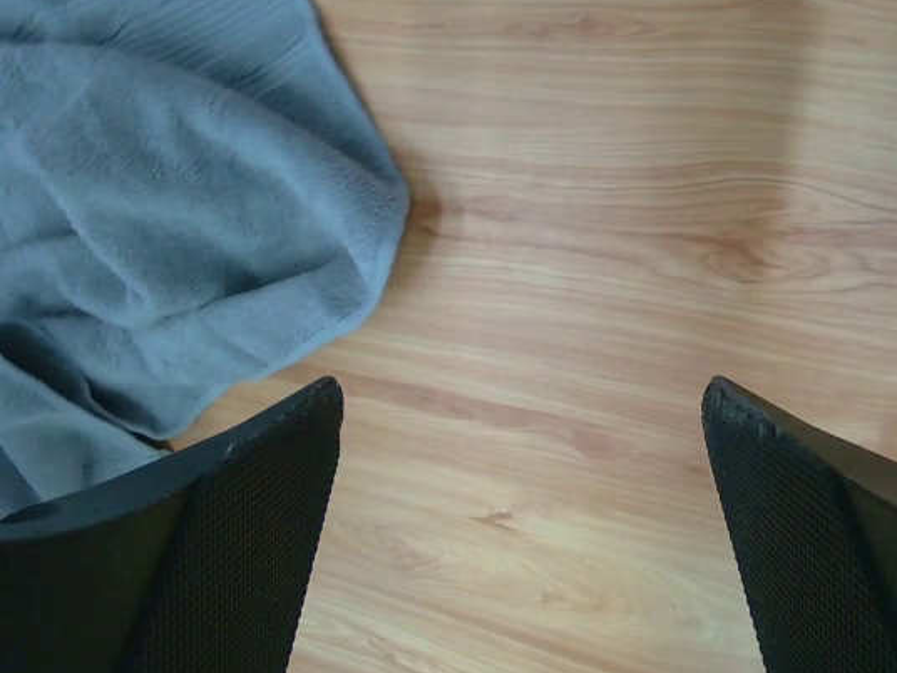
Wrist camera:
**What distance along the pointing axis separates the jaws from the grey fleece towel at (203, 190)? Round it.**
13 centimetres

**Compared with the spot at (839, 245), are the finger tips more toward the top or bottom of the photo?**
bottom

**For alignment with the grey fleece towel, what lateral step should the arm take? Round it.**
13 centimetres to the left

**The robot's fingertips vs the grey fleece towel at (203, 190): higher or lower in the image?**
lower

